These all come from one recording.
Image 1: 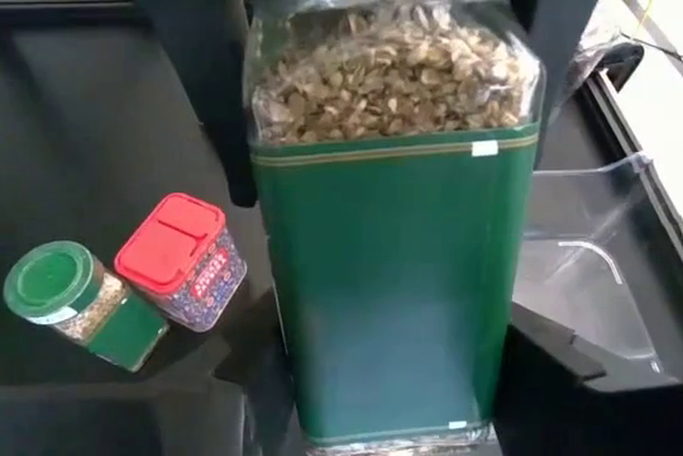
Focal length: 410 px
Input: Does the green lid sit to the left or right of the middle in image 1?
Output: left
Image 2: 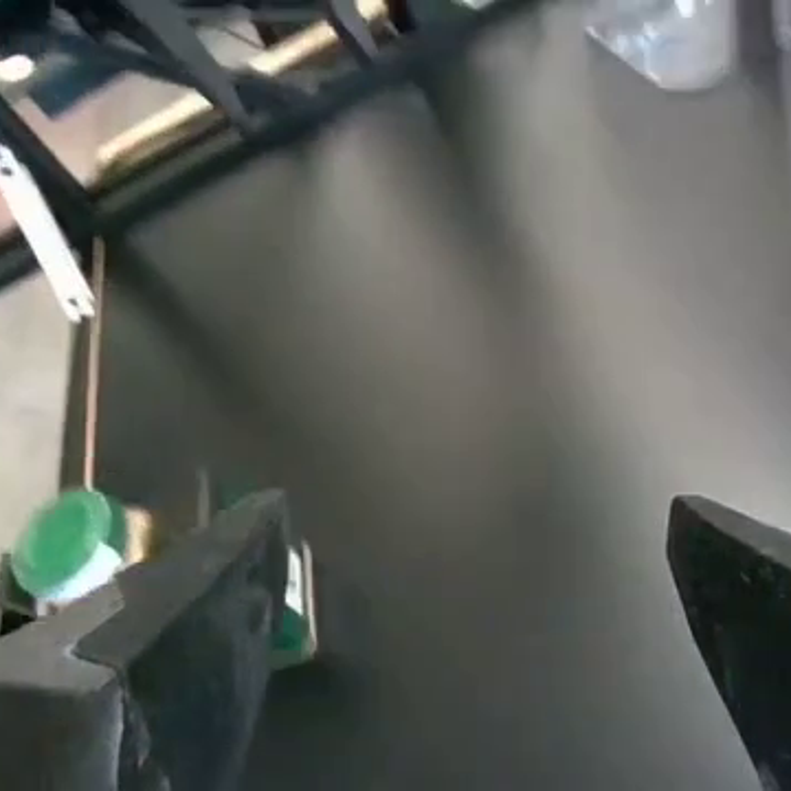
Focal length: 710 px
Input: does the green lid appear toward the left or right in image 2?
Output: left
